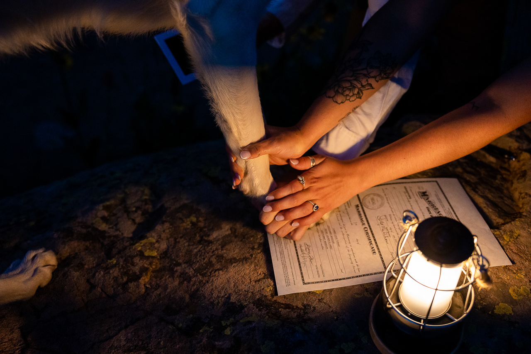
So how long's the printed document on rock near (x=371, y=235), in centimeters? 29.0 cm
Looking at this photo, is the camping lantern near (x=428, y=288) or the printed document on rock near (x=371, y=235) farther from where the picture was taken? The printed document on rock
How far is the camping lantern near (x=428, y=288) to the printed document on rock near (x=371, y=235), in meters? 0.149 m
